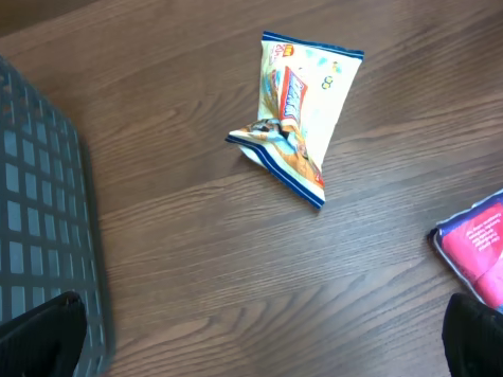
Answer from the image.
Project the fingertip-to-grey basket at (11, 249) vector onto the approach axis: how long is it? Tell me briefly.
15.2 cm along the approach axis.
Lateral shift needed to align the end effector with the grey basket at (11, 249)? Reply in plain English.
19.7 cm to the left to line up with the grey basket at (11, 249).
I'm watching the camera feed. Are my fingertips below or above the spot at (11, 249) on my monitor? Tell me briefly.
In the photo, the fingertips are below the spot at (11, 249).
